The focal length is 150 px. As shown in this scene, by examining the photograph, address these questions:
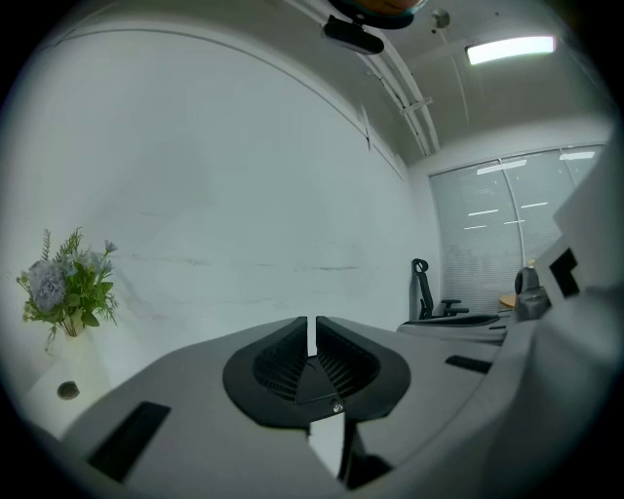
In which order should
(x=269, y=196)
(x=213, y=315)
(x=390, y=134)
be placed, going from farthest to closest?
(x=390, y=134)
(x=269, y=196)
(x=213, y=315)

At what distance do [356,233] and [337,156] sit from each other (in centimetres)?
43.4

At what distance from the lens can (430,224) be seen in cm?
175.3

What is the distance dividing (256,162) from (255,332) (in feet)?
1.647

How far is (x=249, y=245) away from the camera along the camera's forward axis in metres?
0.398

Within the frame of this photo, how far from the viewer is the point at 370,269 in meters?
0.820

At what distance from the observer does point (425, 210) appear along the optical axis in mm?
1810

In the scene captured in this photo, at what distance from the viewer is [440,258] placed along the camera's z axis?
5.352 feet

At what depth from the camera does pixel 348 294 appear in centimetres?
67.0

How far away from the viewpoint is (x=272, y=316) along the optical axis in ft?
1.382

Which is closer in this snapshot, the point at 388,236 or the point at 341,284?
the point at 341,284

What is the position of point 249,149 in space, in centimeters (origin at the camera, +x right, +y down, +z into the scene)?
(-20.5, -32.2, 40.9)

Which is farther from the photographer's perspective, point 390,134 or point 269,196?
point 390,134

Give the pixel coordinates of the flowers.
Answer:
(67,289)

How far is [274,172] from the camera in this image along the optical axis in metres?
0.467

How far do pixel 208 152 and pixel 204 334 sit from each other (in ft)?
1.631

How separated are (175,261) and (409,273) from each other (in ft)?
5.740

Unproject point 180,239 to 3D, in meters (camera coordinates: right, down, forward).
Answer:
(-0.313, -0.020, 0.284)
